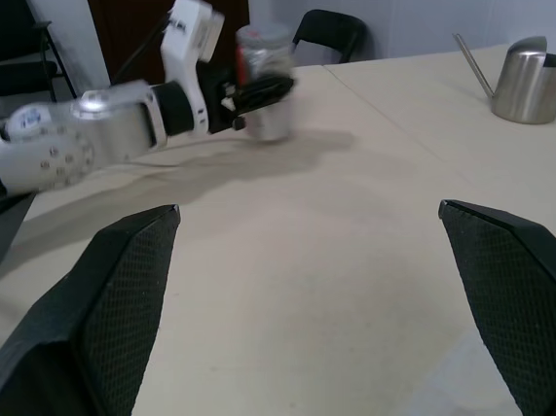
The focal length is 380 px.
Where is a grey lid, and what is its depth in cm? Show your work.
Location: (263, 36)
Edge pixels: (237, 35), (291, 35)
Size in the image = 291 - 237 = 54 px
Real size ≈ 5.5 cm
Depth = focal length × real size / size in the image = 380 × 5.5 / 54 = 38.7 cm
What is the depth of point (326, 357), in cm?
22.0
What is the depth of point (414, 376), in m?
0.21
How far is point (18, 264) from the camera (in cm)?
29.6
